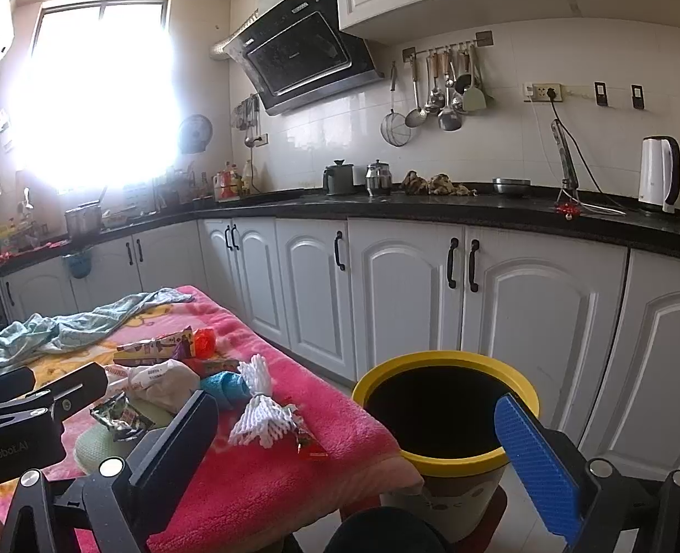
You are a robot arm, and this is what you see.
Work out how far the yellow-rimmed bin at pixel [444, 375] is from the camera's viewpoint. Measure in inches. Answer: 21.7 inches
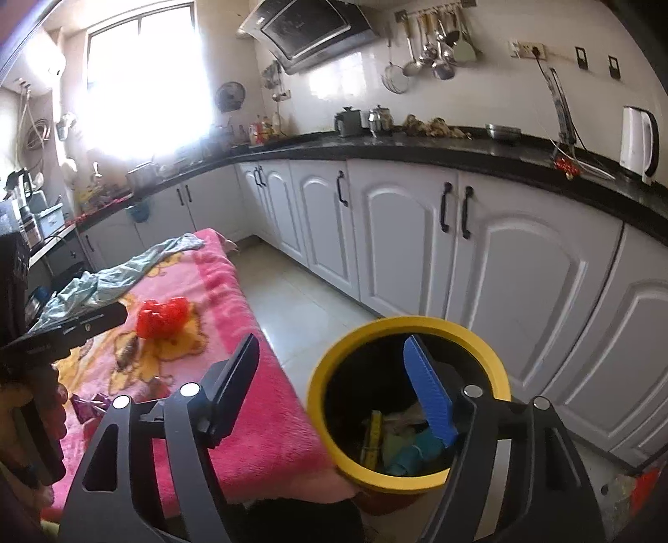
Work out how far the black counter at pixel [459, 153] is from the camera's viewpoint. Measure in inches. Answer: 17.5 inches
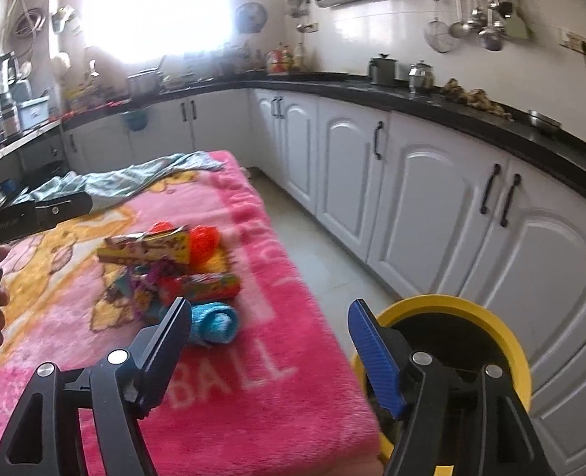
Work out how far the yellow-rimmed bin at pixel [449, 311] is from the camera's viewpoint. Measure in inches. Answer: 14.0 inches
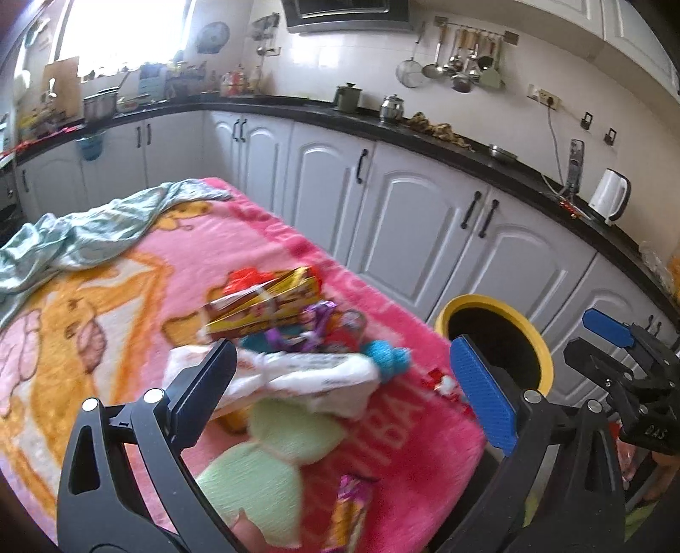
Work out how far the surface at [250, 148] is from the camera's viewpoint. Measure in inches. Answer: 45.9 inches
